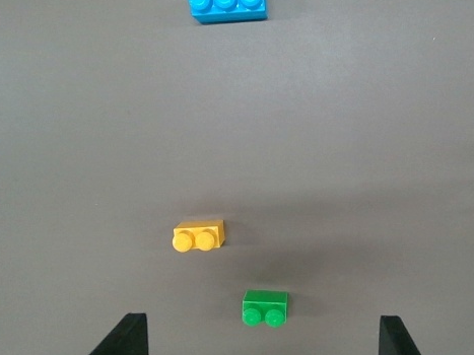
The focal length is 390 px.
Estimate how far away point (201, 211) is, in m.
0.577
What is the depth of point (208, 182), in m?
0.570
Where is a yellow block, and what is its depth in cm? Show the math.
Pixel: (204, 234)
Endpoints: (173, 238), (224, 234)
Span in the image = sqrt((224 - 173)^2 + (238 - 234)^2) = 51 px
True span: about 6.8 cm
Distance = focal length * true span / span in the image = 390 * 6.8 / 51 = 52.0 cm
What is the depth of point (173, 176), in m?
0.570
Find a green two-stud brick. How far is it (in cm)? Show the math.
Pixel: (265, 305)
Endpoints: (243, 307), (286, 309)
Span in the image = sqrt((286 - 243)^2 + (309 - 307)^2) = 43 px
True span: about 6.1 cm
Distance = focal length * true span / span in the image = 390 * 6.1 / 43 = 55.3 cm
